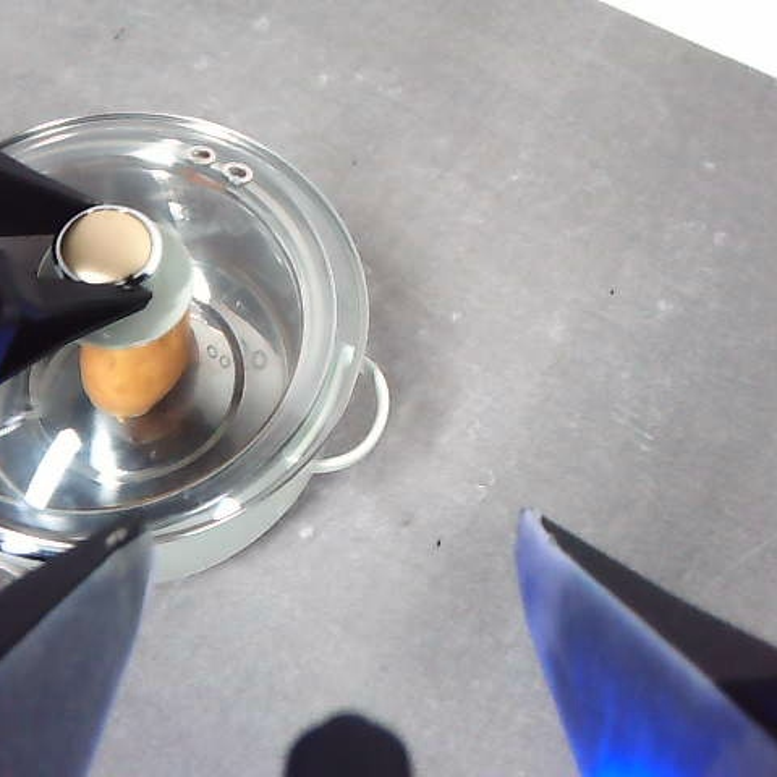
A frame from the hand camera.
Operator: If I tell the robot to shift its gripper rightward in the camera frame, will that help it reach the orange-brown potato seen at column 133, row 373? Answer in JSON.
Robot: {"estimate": "no"}
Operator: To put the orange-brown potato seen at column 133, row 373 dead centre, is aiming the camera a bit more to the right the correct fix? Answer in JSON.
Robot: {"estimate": "no"}
